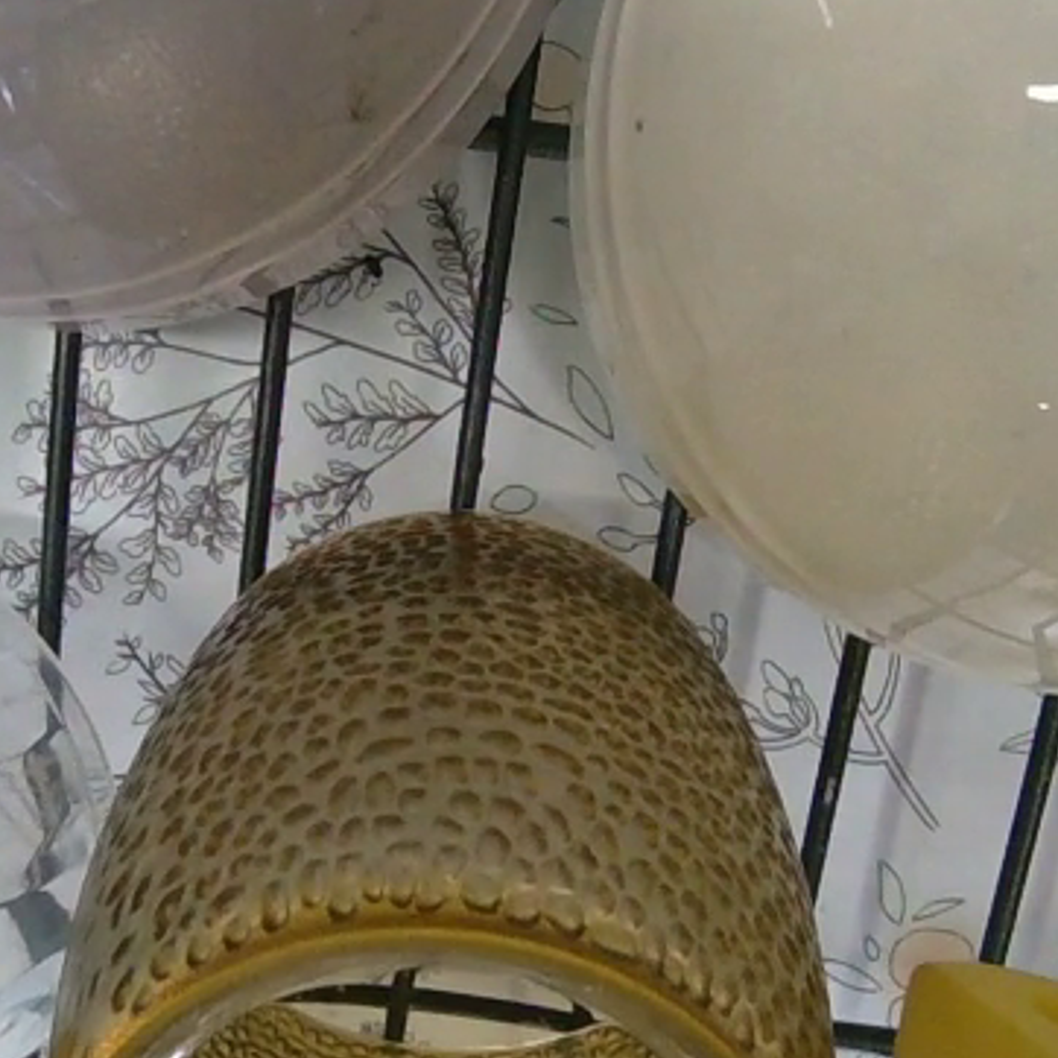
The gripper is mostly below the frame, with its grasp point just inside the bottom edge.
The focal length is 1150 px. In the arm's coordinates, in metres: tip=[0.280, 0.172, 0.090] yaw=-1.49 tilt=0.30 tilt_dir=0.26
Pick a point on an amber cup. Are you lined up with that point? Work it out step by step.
Amber cup: at (439, 825)
Spot straight below the gripper: (452, 756)
Error right in the image ~ 0.002 m
Error up in the image ~ 0.024 m (measured in the arm's xy plane; from this camera angle, the point appears below the landing spot)
Image right, in the arm's axes = (cos(yaw), sin(yaw)) = (cos(-1.49), sin(-1.49)) = (0.081, -0.997)
Image up, in the arm's axes = (-sin(yaw), cos(yaw)) = (0.997, 0.081)
Move = error right * image right + error up * image up = 0.002 * (0.081, -0.997) + 0.024 * (0.997, 0.081) = (0.024, 0.000) m
New position = tip + move = (0.280, 0.172) + (0.024, 0.000) = (0.304, 0.172) m
Distance to move = sqrt(0.024**2 + 0.000**2) = 0.024 m
Lined up (within 0.02 m)? 0.024 >= 0.02, so no
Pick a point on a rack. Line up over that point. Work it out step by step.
Rack: at (483, 328)
Spot straight below the gripper: (452, 756)
Error right in the image ~ 0.005 m
Error up in the image ~ 0.060 m
Image right, in the arm's axes = (cos(yaw), sin(yaw)) = (cos(-1.49), sin(-1.49)) = (0.081, -0.997)
Image up, in the arm's axes = (-sin(yaw), cos(yaw)) = (0.997, 0.081)
Move = error right * image right + error up * image up = 0.005 * (0.081, -0.997) + 0.060 * (0.997, 0.081) = (0.060, 0.000) m
New position = tip + move = (0.280, 0.172) + (0.060, 0.000) = (0.340, 0.172) m
Distance to move = sqrt(0.060**2 + 0.000**2) = 0.060 m
Lined up already (within 0.02 m)? 0.060 >= 0.02, so no
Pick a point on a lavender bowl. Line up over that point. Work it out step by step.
Lavender bowl: at (59, 68)
Spot straight below the gripper: (452, 756)
Error right in the image ~ -0.027 m
Error up in the image ~ 0.075 m
Image right, in the arm's axes = (cos(yaw), sin(yaw)) = (cos(-1.49), sin(-1.49)) = (0.081, -0.997)
Image up, in the arm's axes = (-sin(yaw), cos(yaw)) = (0.997, 0.081)
Move = error right * image right + error up * image up = -0.027 * (0.081, -0.997) + 0.075 * (0.997, 0.081) = (0.073, 0.033) m
New position = tip + move = (0.280, 0.172) + (0.073, 0.033) = (0.353, 0.205) m
Distance to move = sqrt(0.073**2 + 0.033**2) = 0.080 m
Lined up already (within 0.02 m)? 0.080 >= 0.02, so no
